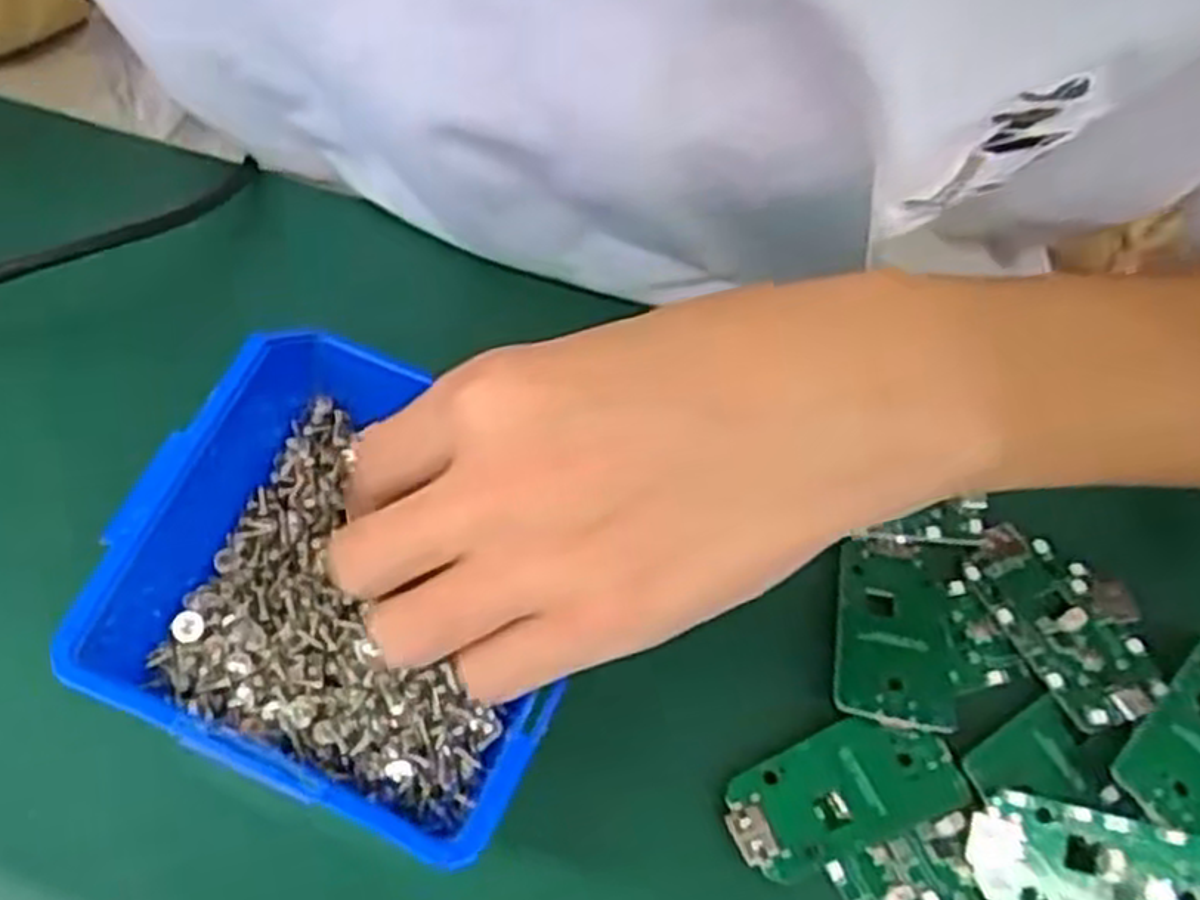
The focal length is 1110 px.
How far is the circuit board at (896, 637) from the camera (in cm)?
31.8
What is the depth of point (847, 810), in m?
0.294
